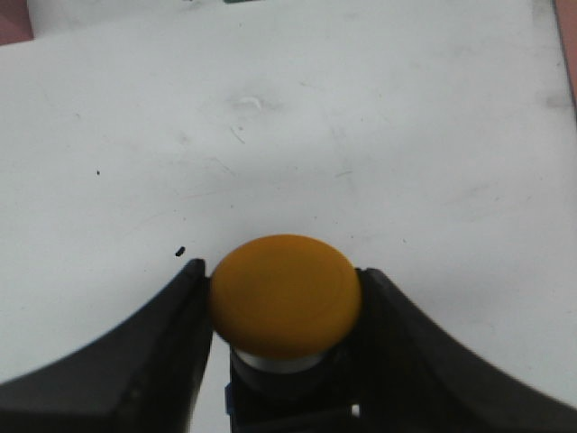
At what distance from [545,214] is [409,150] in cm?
8.6

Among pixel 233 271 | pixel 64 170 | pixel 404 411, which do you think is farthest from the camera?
pixel 64 170

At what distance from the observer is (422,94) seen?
25.3 centimetres

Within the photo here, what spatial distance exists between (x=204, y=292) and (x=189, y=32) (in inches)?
7.03

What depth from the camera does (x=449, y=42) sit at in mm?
255

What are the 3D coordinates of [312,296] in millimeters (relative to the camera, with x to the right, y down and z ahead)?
(5, 23, 103)

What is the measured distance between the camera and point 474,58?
0.839 feet

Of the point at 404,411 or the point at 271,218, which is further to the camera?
the point at 271,218

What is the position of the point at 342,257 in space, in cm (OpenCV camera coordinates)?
(1.4, 1.6, 11.4)

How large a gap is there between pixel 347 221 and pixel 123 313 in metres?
0.131

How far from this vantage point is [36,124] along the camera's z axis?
0.780 ft

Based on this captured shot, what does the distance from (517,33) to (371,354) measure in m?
0.232

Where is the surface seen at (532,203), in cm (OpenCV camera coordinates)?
(13.9, 0.4, 25.5)

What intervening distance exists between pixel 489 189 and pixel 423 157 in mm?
42

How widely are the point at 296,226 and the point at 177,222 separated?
0.065m

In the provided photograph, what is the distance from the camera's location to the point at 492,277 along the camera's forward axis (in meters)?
0.252

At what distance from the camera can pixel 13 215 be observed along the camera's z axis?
9.26 inches

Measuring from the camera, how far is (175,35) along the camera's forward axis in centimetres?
24.4

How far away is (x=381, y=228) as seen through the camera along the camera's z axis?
249 mm

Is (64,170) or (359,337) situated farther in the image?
(64,170)

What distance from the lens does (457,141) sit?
25.4 cm

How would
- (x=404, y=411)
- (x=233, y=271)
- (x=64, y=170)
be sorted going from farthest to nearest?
(x=64, y=170), (x=233, y=271), (x=404, y=411)

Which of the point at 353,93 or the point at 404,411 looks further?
the point at 353,93
